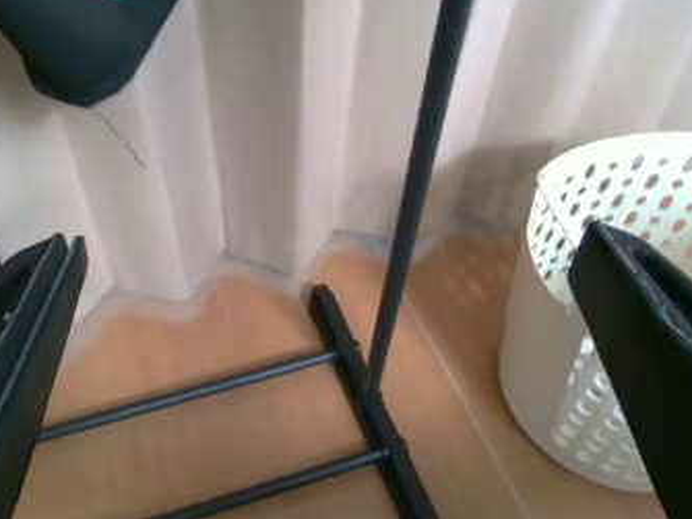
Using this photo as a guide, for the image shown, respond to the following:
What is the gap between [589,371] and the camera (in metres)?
0.781

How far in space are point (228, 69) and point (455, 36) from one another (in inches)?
15.20

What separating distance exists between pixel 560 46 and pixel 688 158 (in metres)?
0.230

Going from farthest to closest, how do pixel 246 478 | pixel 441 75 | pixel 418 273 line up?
pixel 418 273, pixel 246 478, pixel 441 75

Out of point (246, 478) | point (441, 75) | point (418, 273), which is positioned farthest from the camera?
point (418, 273)

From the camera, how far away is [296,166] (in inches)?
36.70

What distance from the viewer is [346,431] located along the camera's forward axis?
0.975 meters

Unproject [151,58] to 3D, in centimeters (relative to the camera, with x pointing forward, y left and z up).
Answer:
(75.2, 22.0, 22.6)

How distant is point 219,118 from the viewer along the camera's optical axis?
905 mm

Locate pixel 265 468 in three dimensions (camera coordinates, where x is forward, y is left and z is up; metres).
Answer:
(0.927, 0.113, -0.293)

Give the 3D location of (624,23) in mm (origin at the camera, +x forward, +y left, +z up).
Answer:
(1016, -395, 336)

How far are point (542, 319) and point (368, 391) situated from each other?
0.270 metres

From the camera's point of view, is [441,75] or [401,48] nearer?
[441,75]

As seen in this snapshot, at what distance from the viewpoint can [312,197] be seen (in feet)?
3.301

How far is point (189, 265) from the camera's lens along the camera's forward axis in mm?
1022

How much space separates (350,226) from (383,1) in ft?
1.310

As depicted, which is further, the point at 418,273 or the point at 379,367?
the point at 418,273

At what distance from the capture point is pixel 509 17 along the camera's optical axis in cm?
94.6

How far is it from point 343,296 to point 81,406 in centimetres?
45.6

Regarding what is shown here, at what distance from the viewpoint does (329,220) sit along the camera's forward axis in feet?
3.653

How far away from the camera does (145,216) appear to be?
0.912 metres

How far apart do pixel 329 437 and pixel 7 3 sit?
72.3 centimetres
